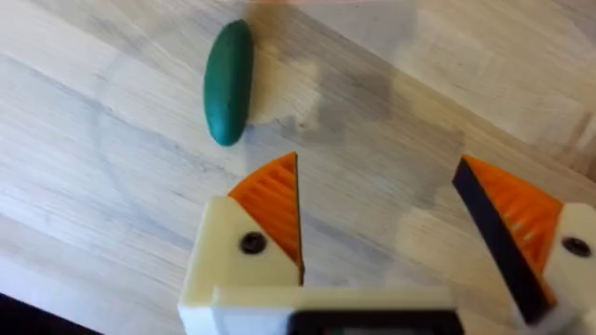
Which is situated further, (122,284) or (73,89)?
(122,284)

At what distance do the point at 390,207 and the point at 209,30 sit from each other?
215 millimetres

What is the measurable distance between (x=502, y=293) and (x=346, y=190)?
177 millimetres

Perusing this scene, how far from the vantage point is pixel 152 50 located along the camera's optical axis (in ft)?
0.913

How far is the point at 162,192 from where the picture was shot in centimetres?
30.2

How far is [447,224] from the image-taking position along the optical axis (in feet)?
0.995

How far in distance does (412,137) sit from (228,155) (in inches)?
6.26

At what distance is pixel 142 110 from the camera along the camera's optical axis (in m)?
0.288

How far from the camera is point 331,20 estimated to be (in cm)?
27.4

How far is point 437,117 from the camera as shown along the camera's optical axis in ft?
0.943

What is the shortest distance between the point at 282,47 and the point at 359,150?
10.7 cm

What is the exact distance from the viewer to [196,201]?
304 mm

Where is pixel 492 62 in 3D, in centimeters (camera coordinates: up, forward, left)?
(8.9, 27.8, -16.2)

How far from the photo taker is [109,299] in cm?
32.4

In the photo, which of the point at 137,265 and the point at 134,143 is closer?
the point at 134,143

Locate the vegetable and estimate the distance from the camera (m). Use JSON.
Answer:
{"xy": [227, 82], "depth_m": 0.253}

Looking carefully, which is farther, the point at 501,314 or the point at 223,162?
the point at 501,314

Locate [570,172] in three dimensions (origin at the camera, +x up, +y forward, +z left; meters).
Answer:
(-0.001, 0.293, -0.238)
